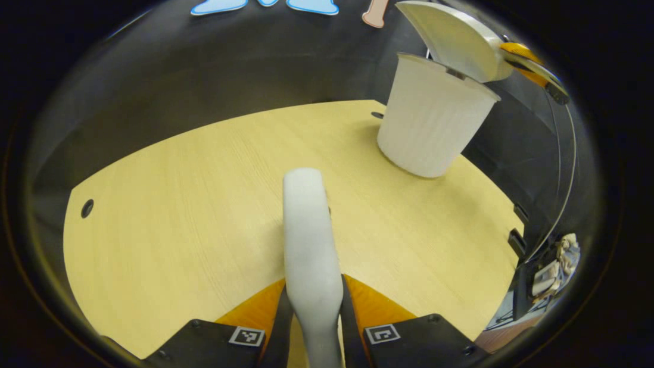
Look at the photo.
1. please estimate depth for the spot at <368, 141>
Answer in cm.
40.8 centimetres
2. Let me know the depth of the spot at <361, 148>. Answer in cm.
38.1 centimetres
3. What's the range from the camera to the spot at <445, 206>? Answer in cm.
31.5 centimetres
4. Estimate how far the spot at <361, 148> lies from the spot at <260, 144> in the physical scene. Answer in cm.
20.0 centimetres
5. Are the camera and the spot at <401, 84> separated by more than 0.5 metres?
Nope
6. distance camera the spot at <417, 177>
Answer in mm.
355 millimetres
